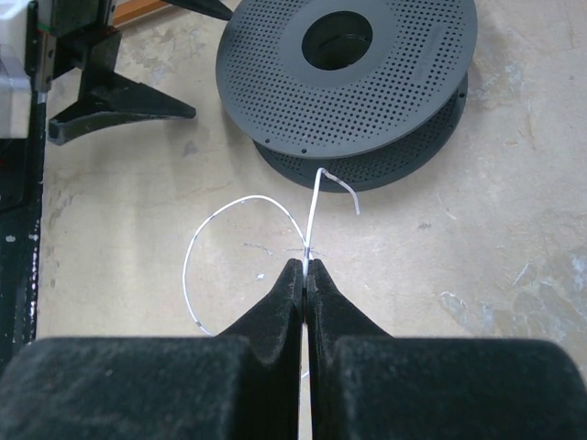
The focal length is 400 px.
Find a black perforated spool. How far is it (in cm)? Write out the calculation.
Position in the image: (311, 49)
Edges: (220, 93), (458, 93)
Size in the image = 458 - 220 = 238 px
True size: about 17.5 cm
Depth = focal length * true size / size in the image = 400 * 17.5 / 238 = 29.4 cm
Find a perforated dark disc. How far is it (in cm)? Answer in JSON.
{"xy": [373, 169], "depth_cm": 32.6}
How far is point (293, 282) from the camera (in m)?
0.12
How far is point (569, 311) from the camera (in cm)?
26.5
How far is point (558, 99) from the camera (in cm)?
30.9
